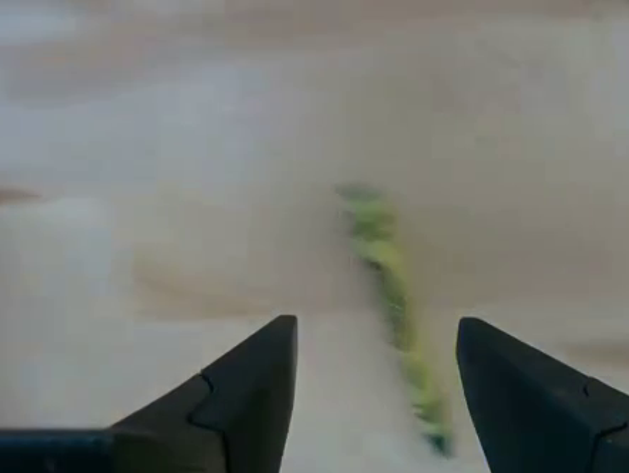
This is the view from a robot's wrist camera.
The left/right gap between the gripper fingers and the yellow-green crayon measures 0.2 in to the right.
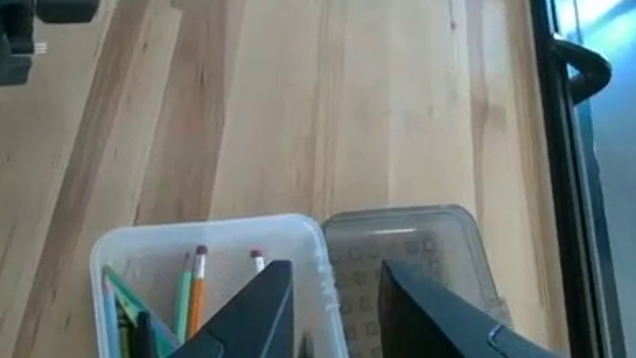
The left/right gap between the gripper fingers and the box near [126, 268] measures 3.8 in to the left.
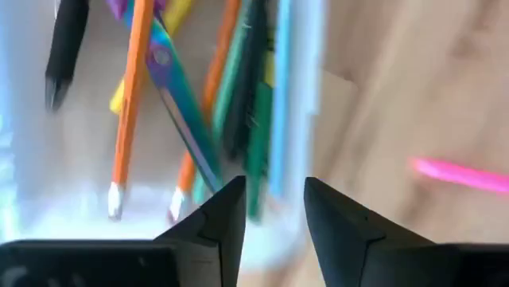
The left/right gap between the gripper fingers and the black pen measures 3.9 in to the left.
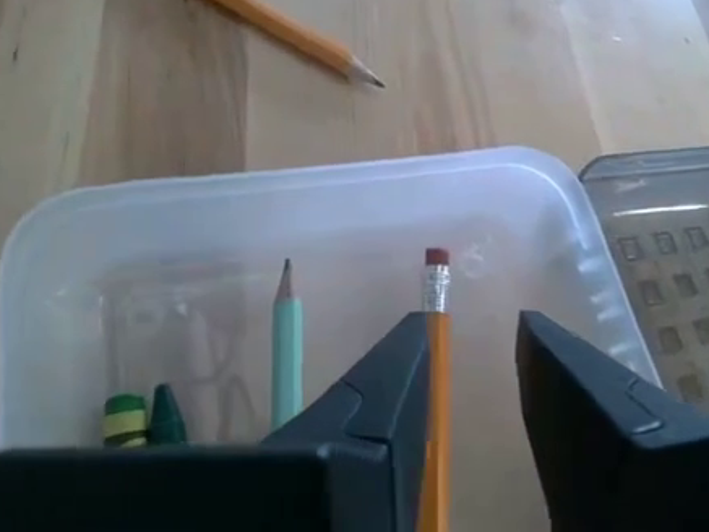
The left/right gap between the gripper fingers and the supply box near [219, 257] measures 2.6 in to the left.
